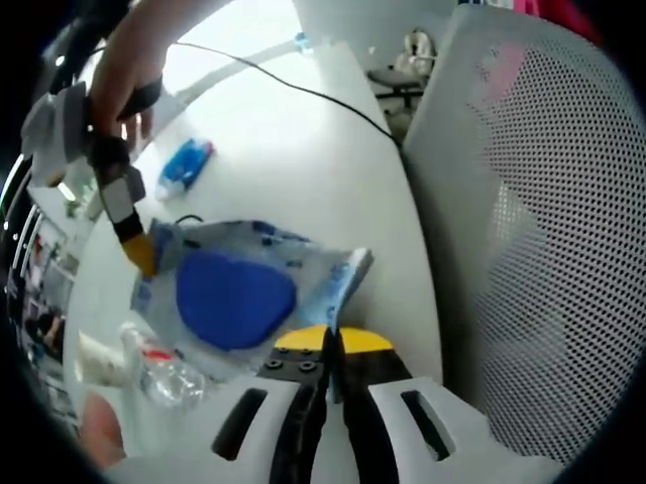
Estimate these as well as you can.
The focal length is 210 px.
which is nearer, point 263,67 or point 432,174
Point 432,174

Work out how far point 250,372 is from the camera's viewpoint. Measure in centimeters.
11 cm

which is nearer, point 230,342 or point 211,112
Point 230,342

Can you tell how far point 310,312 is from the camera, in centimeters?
14 cm

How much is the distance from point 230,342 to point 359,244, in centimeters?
12 cm

